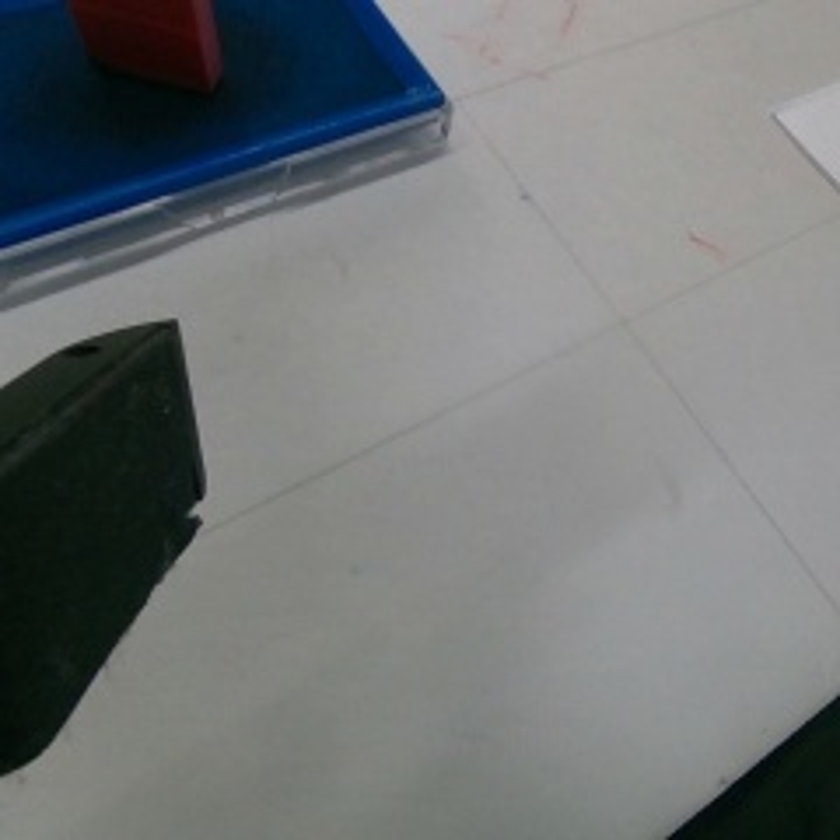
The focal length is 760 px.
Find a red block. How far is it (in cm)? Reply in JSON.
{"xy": [148, 36], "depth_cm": 19.2}
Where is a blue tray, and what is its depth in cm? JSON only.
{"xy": [36, 145], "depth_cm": 18.8}
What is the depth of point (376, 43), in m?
0.222
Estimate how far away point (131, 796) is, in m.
0.144
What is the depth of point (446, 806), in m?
0.153
